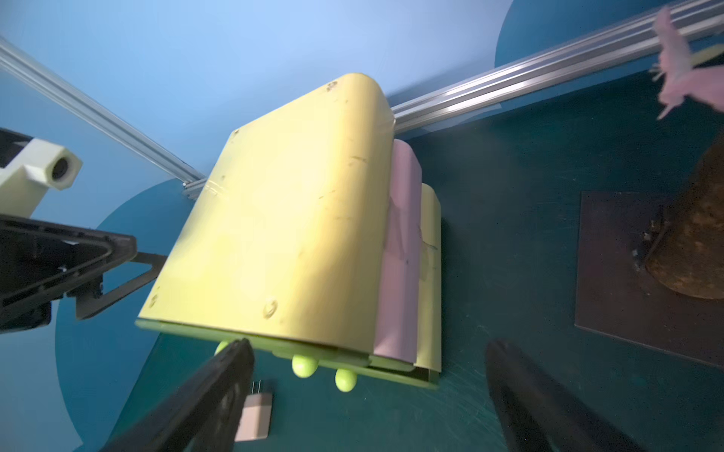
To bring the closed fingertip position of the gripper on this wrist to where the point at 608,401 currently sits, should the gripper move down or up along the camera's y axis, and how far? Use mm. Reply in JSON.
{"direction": "down", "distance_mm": 87}

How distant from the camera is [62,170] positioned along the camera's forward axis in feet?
0.71

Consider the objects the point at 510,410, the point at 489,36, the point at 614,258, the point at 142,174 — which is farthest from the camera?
the point at 142,174

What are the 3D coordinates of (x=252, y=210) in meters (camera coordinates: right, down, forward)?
(-0.083, -0.008, 0.198)

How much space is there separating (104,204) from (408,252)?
2.290 ft

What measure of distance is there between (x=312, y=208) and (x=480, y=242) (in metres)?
0.25

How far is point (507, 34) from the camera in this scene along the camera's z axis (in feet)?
1.04

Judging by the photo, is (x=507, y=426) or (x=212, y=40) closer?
(x=507, y=426)

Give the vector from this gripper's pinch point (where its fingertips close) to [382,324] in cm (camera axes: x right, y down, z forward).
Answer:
(1.0, 1.3, 7.2)

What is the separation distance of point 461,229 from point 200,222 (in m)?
0.31

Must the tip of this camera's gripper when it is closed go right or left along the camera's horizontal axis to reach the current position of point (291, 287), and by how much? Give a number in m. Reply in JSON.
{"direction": "left", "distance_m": 0.041}

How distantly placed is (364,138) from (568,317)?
252mm

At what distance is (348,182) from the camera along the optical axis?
0.16 meters

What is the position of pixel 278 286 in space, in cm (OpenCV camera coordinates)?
(-4.5, 3.4, 13.9)

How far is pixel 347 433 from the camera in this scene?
293 mm

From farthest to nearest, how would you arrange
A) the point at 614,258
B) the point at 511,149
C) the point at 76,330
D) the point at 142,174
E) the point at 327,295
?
1. the point at 142,174
2. the point at 76,330
3. the point at 511,149
4. the point at 614,258
5. the point at 327,295

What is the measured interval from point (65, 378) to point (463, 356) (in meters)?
0.76

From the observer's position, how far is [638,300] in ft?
0.74

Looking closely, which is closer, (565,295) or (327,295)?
(327,295)

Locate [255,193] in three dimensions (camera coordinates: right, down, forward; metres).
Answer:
(-0.086, -0.022, 0.210)

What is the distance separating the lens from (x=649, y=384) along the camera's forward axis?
0.20 meters

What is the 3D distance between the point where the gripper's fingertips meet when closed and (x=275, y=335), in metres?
0.06

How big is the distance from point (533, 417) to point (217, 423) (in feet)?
0.32

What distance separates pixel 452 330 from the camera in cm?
29.0

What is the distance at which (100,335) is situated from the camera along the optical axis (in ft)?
1.80

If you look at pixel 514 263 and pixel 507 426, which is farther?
pixel 514 263

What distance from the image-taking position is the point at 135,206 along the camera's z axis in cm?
60.1
